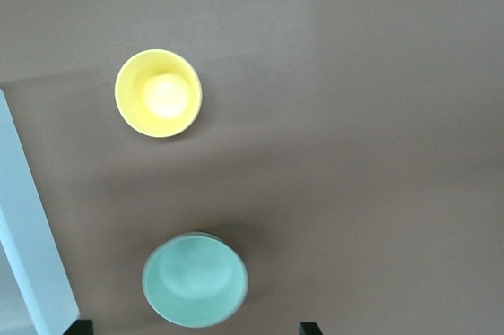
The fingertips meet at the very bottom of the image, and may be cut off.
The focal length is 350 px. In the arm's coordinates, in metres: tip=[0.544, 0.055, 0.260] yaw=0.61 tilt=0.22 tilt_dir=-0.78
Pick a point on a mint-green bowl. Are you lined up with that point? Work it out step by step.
Mint-green bowl: at (195, 281)
Spot straight below the gripper: (201, 183)
Gap right in the picture ~ -0.013 m
Gap up in the picture ~ -0.131 m
Picture right, in the arm's axes = (cos(yaw), sin(yaw)) = (cos(0.61), sin(0.61)) = (0.820, 0.573)
Picture up, in the arm's axes = (-sin(yaw), cos(yaw)) = (-0.573, 0.820)
Move = gap right * picture right + gap up * picture up = -0.013 * (0.820, 0.573) + (-0.131) * (-0.573, 0.820) = (0.064, -0.115) m
Target = tip + move = (0.544, 0.055) + (0.064, -0.115) = (0.608, -0.060) m
Distance to move = sqrt(0.064**2 + (-0.115)**2) = 0.132 m
Lined up (within 0.02 m)? 0.132 >= 0.02, so no
